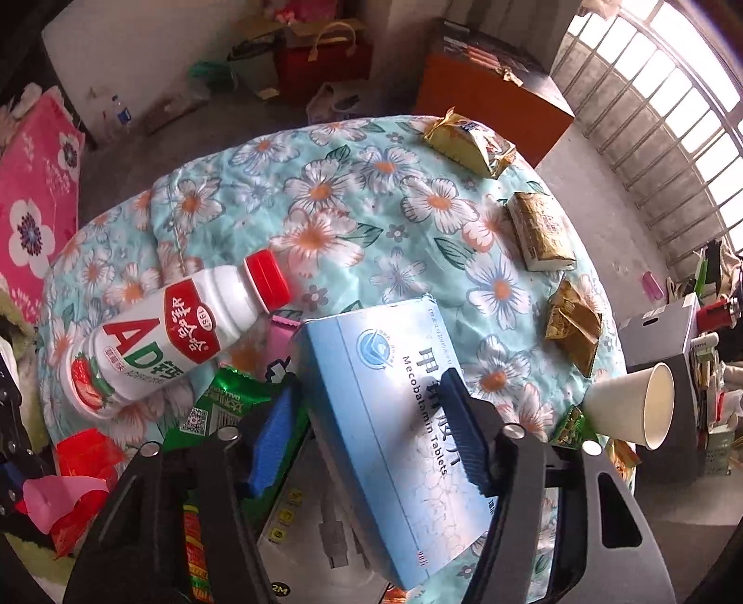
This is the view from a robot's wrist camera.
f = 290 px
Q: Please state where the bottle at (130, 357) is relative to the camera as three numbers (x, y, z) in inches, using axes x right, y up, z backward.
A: (-6.0, -1.3, -5.3)
